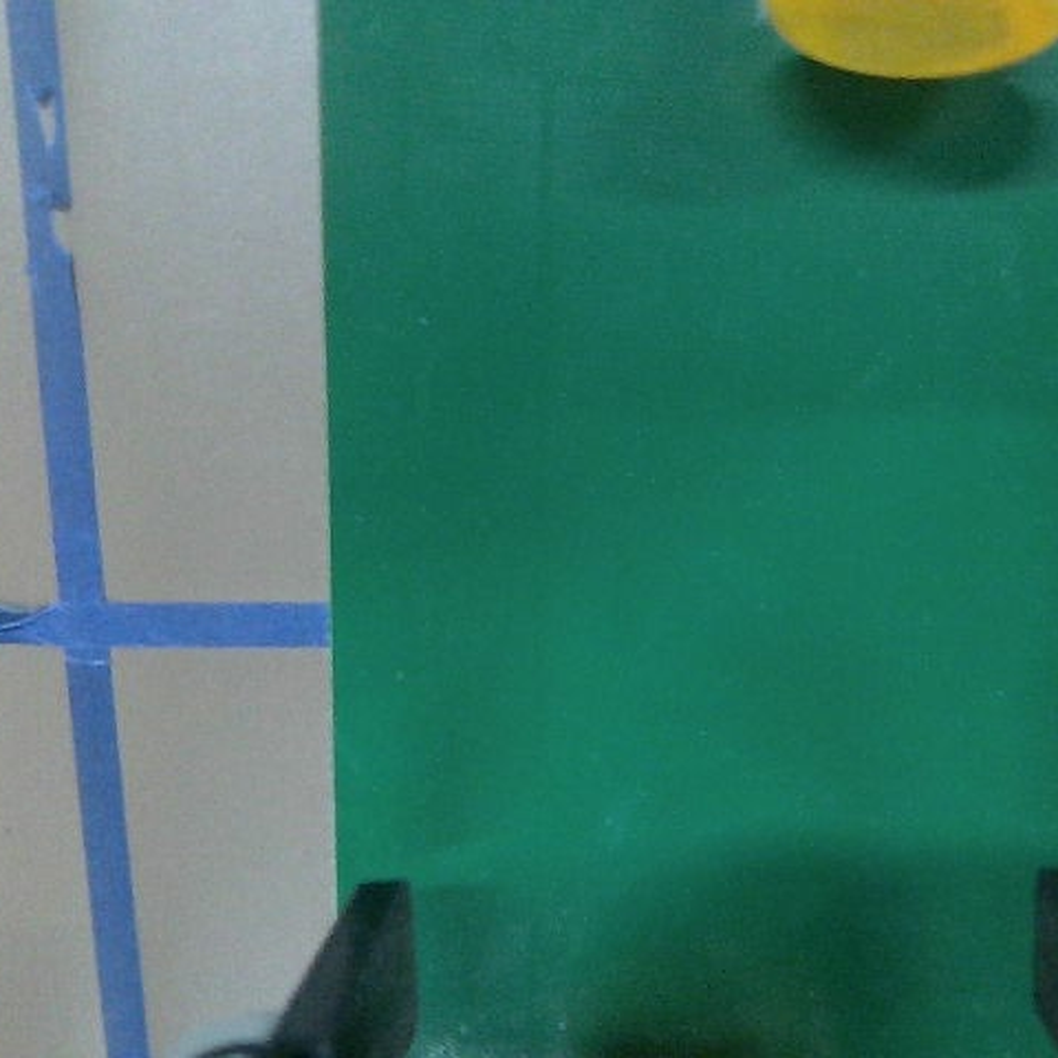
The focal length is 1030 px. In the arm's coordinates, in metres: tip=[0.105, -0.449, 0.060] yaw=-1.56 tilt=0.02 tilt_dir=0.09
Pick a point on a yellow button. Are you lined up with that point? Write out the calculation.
Yellow button: at (884, 38)
Spot straight below the gripper: (716, 898)
Offset right in the image: about 0.022 m
Offset up in the image: about 0.122 m
Image right, in the arm's axes = (cos(yaw), sin(yaw)) = (cos(-1.56), sin(-1.56)) = (0.011, -1.000)
Image up, in the arm's axes = (-sin(yaw), cos(yaw)) = (1.000, 0.011)
Move = offset right * image right + offset up * image up = 0.022 * (0.011, -1.000) + 0.122 * (1.000, 0.011) = (0.122, -0.021) m
Target = tip + move = (0.105, -0.449) + (0.122, -0.021) = (0.227, -0.470) m
Distance to move = sqrt(0.122^2 + (-0.021)^2) = 0.124 m
Lined up (within 0.02 m)? 0.124 >= 0.02, so no
